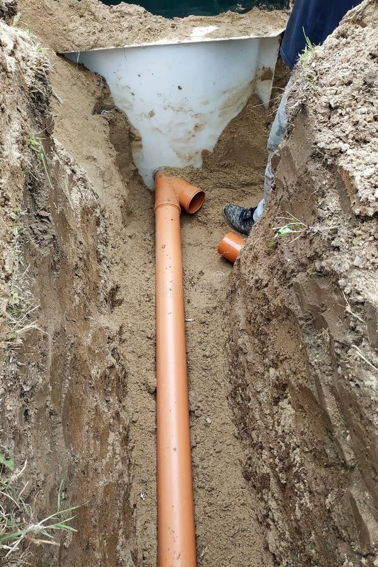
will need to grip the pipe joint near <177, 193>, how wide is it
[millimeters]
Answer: 240 mm
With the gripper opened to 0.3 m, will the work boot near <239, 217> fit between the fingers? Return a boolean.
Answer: true
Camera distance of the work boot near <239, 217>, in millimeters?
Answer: 2115 mm
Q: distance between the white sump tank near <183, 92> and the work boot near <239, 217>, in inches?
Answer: 23.9 in
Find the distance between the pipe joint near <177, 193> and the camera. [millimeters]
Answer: 2110 mm
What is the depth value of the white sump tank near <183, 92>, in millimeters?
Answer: 2019 mm
